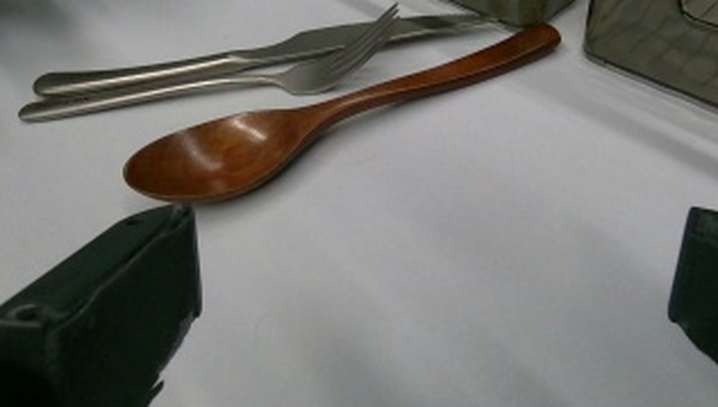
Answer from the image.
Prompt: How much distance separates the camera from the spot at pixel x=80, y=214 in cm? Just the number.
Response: 20

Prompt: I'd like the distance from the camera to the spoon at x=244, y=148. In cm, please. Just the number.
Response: 19

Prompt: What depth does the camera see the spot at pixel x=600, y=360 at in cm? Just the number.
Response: 13

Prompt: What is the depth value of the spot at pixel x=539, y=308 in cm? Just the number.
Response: 14

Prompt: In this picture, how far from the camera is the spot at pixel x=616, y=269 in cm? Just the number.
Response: 14

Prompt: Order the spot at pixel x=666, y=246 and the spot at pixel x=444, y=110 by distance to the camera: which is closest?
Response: spot at pixel x=666, y=246

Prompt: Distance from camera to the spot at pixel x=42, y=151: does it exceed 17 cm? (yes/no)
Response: Yes

